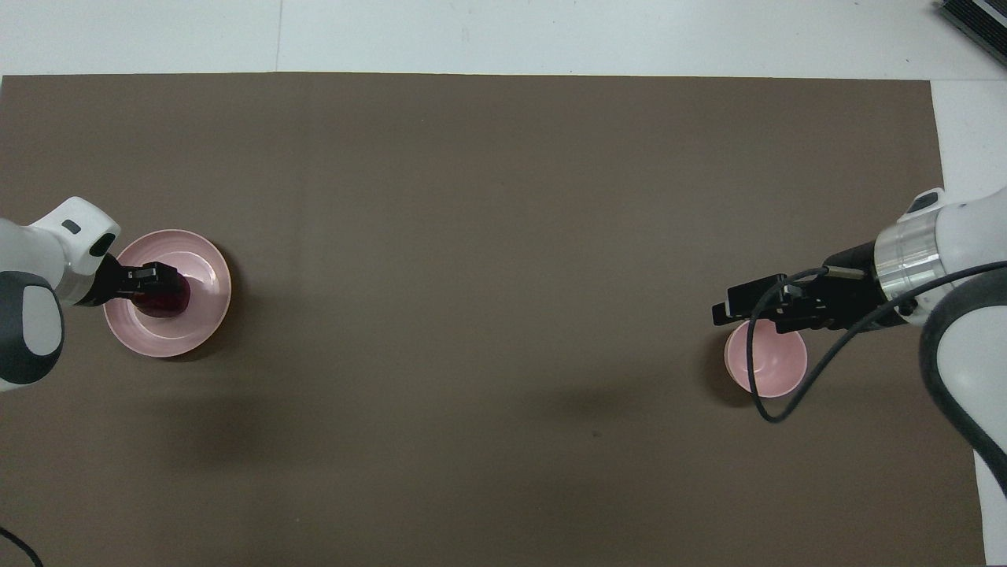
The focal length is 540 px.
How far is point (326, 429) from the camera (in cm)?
84.8
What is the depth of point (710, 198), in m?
0.90
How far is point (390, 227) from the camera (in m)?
0.89
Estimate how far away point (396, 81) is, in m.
0.93
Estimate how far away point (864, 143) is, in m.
0.92
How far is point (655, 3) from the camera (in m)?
0.97
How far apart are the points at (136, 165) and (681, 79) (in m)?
0.93
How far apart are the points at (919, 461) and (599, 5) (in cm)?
92.1
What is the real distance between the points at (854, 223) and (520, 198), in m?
0.56
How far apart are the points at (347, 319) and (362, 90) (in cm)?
39.4
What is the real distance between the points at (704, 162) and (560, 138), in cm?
24.8
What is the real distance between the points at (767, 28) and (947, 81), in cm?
32.0
